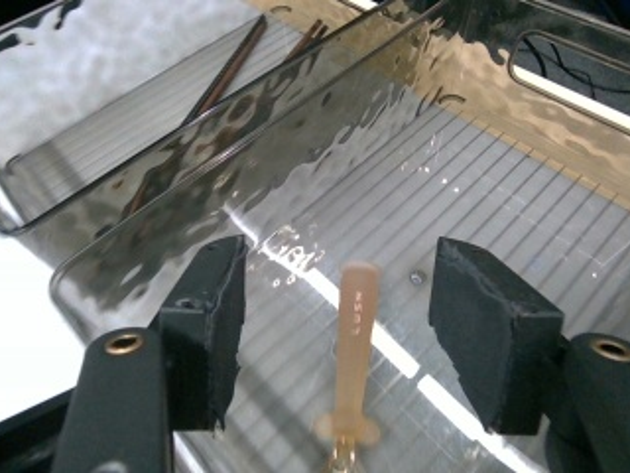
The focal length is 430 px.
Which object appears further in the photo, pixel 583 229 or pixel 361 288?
pixel 583 229

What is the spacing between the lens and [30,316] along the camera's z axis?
22.6 cm

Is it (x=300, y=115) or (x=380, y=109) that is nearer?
(x=300, y=115)

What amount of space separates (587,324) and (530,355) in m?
0.16

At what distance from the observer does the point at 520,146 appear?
267 millimetres

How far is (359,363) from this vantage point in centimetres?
19.9

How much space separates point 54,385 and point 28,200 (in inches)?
4.95

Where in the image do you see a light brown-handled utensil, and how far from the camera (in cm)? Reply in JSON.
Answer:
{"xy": [357, 334], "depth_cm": 20.2}

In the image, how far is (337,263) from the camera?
231 millimetres

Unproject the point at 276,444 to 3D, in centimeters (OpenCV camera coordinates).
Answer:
(-1.7, 9.0, 18.5)

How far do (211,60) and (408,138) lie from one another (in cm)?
17.0

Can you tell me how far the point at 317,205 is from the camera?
0.825 feet

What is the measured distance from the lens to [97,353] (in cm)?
6.4

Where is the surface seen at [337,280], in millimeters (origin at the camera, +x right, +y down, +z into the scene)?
(12, 23, 225)

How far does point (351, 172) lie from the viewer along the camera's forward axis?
0.26 m

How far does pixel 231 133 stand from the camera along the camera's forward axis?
0.21 metres

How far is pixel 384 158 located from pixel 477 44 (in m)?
0.09

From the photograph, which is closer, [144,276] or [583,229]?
[144,276]
